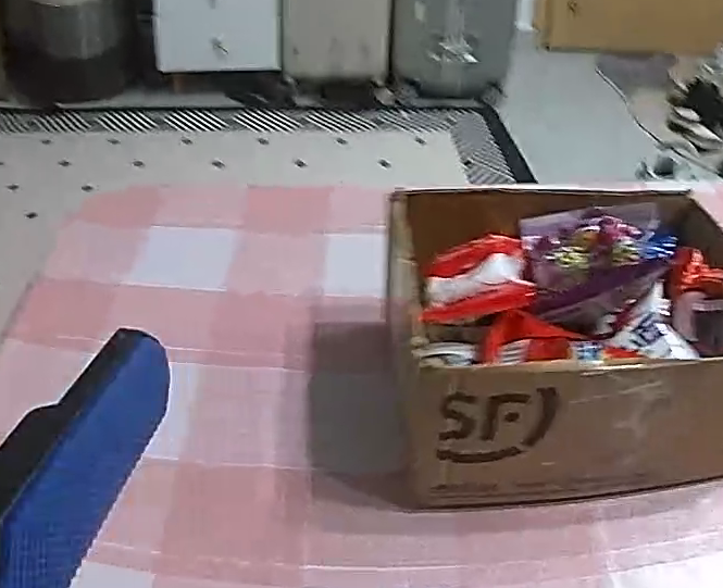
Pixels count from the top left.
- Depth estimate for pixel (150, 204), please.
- Close to 0.580 metres.
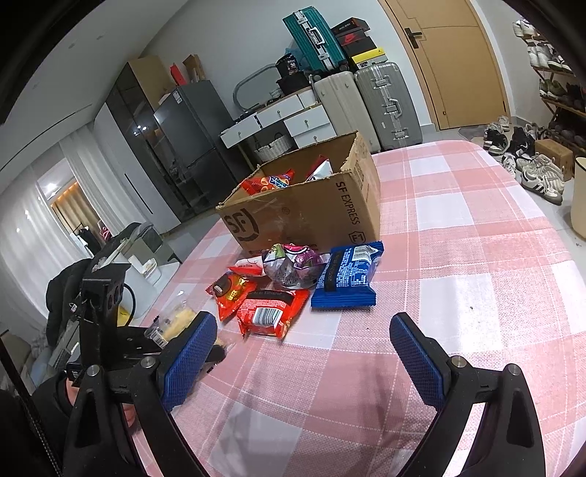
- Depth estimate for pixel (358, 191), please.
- Close to 0.212 metres.
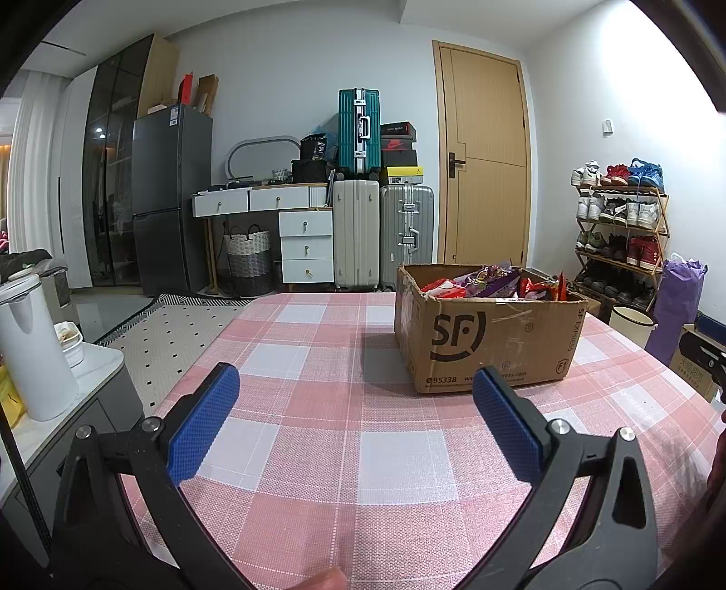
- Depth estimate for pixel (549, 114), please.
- Close to 1.855 metres.
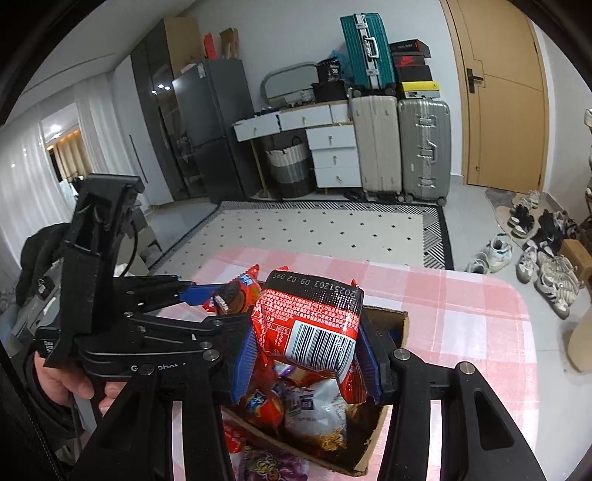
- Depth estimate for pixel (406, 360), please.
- Close to 0.068 metres.
